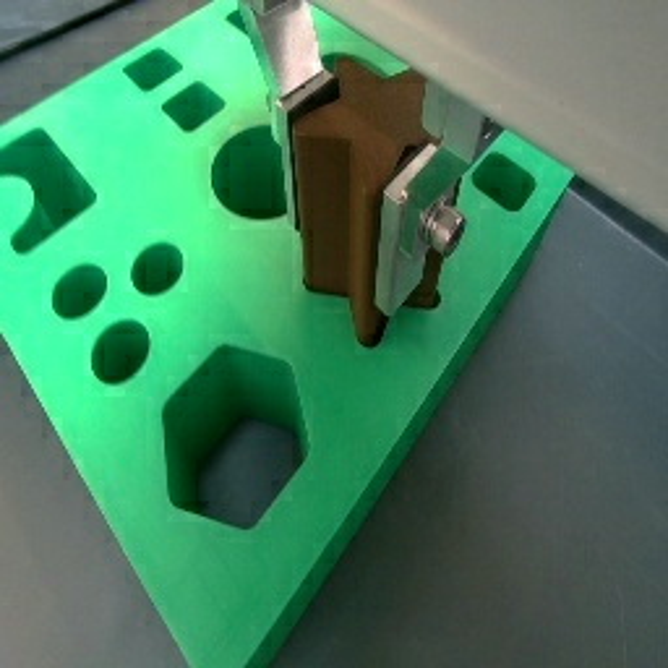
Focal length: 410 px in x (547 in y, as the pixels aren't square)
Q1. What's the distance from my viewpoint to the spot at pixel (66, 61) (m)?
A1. 0.320 m

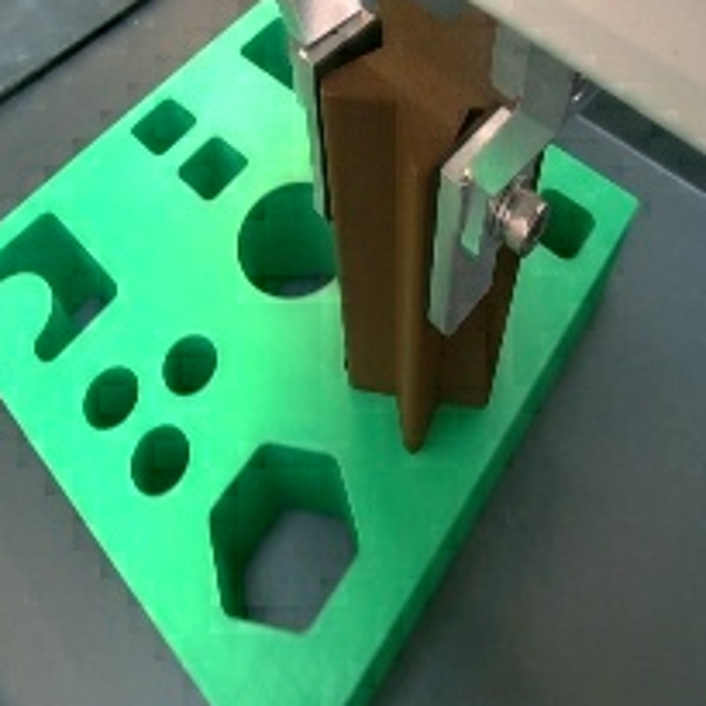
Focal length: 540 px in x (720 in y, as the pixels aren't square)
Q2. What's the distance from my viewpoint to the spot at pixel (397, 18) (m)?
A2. 0.135 m

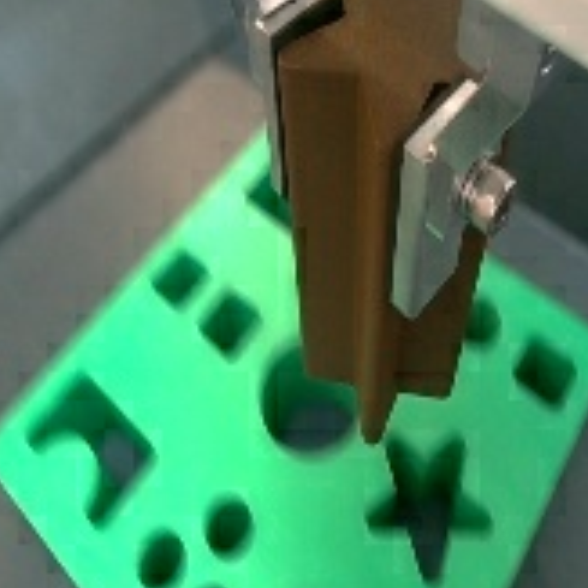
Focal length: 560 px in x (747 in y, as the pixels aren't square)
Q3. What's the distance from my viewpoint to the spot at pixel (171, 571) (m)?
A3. 0.271 m

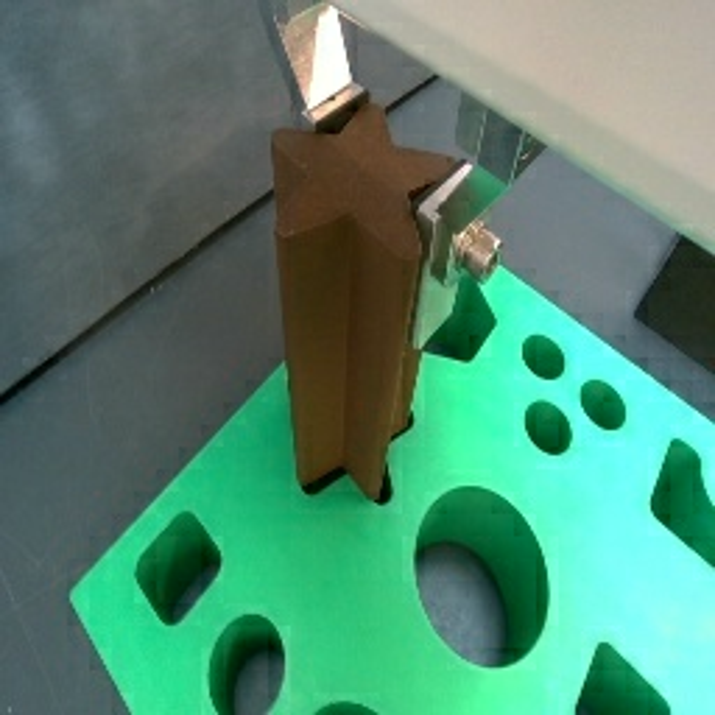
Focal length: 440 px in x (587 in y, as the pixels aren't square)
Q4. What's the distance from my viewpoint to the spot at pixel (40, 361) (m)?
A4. 0.266 m

